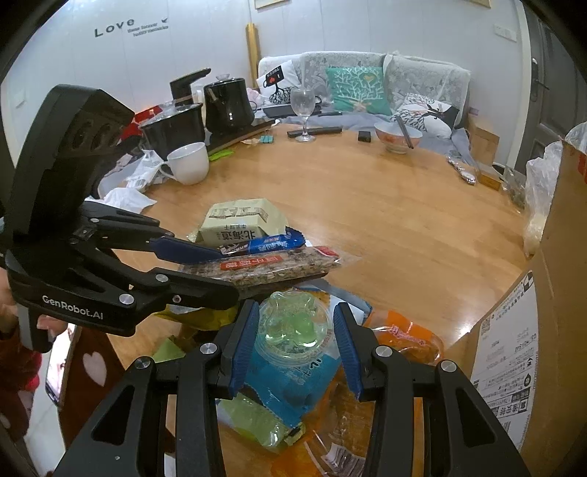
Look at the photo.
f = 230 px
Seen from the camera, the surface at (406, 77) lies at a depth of 103 cm.
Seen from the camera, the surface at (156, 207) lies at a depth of 36 cm.
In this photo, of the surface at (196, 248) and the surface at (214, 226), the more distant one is the surface at (214, 226).
